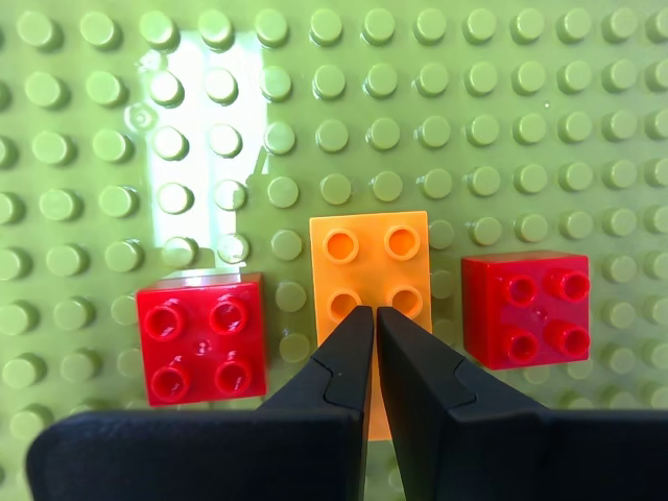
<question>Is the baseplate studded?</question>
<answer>Yes, it is.</answer>
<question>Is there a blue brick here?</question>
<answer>No, there is no blue brick in view.</answer>
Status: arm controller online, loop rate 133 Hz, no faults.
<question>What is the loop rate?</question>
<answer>133 Hz</answer>
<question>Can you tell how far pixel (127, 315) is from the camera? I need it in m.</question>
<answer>About 0.122 m.</answer>
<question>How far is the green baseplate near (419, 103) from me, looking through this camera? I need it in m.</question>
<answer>Looks like 0.126 m.</answer>
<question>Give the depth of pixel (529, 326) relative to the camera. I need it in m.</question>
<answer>It's roughly 0.119 m from the lens.</answer>
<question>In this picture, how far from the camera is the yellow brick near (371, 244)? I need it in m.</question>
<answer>Roughly 0.111 m.</answer>
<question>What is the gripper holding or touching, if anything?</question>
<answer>Nothing clearly; its closed tips are over the orange brick.</answer>
